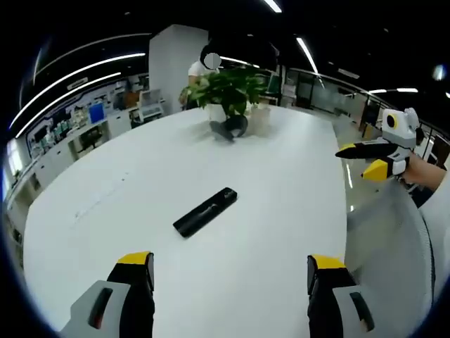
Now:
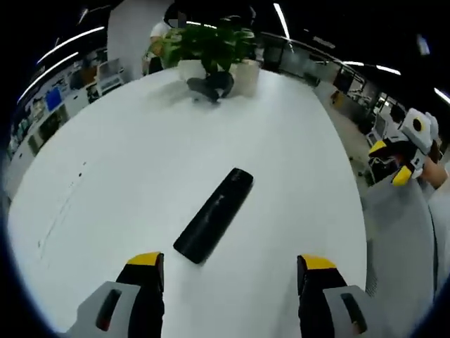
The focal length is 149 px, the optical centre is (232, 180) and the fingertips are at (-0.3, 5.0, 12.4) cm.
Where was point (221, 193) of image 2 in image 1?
[213, 203]
